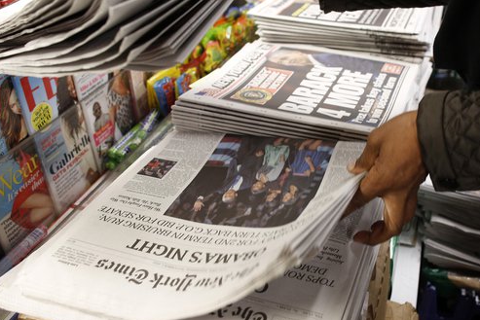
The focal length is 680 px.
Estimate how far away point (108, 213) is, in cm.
69.1
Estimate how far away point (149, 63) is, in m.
0.577
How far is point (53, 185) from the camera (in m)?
0.844
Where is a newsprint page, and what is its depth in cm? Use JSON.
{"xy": [197, 231], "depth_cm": 66.9}
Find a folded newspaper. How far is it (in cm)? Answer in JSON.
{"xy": [301, 93], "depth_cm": 84.1}
